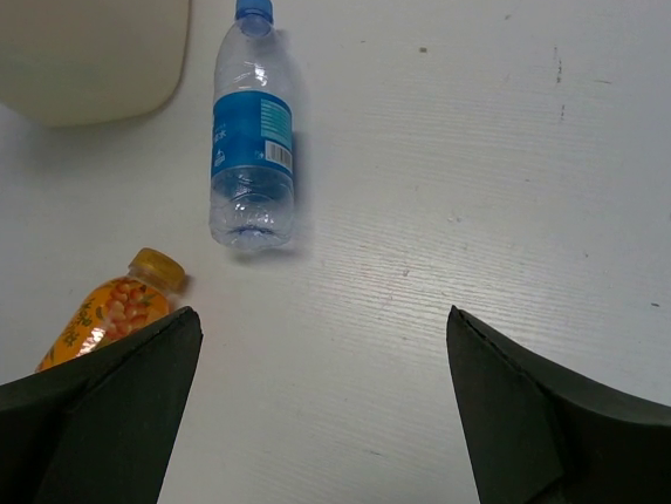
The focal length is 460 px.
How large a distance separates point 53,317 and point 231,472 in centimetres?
21.8

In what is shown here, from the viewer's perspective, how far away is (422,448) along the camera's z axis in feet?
0.99

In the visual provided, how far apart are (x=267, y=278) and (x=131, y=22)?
23.4 centimetres

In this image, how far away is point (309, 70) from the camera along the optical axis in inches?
16.48

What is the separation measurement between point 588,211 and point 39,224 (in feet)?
1.57

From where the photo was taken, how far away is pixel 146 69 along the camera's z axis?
407 mm

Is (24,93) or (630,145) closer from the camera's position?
(630,145)

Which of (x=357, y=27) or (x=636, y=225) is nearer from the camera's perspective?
(x=636, y=225)

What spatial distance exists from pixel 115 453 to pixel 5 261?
1.435 ft

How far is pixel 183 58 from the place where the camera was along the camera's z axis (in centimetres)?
45.8

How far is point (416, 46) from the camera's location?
1.309ft

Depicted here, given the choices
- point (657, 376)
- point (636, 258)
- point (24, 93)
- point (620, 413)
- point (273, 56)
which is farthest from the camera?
point (24, 93)

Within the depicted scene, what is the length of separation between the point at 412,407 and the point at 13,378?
1.134 ft

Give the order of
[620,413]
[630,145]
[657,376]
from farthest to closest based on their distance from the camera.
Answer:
1. [630,145]
2. [657,376]
3. [620,413]

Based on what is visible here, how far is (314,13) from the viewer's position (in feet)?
1.43

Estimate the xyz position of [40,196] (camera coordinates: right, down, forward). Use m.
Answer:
(-0.290, -0.054, 0.452)

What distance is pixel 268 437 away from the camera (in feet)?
1.08

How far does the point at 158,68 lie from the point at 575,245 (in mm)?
378

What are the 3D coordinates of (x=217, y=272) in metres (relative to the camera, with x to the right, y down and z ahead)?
(-0.097, 0.017, 0.379)

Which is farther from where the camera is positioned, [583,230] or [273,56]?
[273,56]

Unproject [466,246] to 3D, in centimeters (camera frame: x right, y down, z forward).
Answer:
(9.6, -0.4, 33.6)

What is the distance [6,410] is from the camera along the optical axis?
6.8cm

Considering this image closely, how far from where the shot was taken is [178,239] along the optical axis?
15.68 inches
